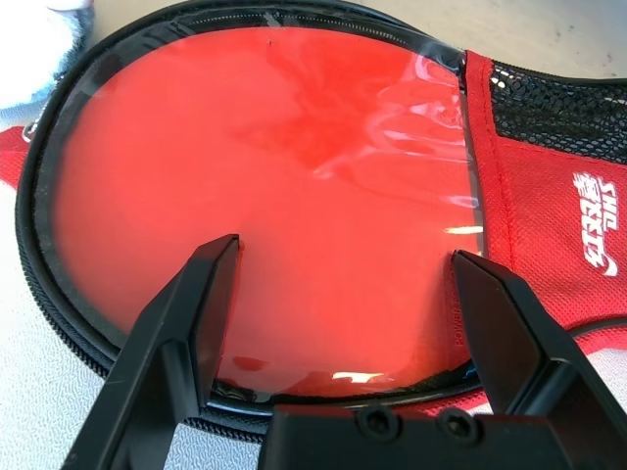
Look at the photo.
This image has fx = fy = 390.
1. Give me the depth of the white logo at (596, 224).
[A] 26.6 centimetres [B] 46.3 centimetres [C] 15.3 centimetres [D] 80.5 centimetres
[C]
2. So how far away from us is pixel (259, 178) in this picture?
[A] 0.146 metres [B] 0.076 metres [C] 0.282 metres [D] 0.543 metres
[A]
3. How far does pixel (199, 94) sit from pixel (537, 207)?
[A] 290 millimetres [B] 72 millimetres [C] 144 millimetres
[C]
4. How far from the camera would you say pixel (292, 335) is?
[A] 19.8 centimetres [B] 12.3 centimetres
[B]
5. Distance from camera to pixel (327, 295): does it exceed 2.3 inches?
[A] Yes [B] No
[A]
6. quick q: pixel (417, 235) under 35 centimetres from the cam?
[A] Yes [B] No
[A]
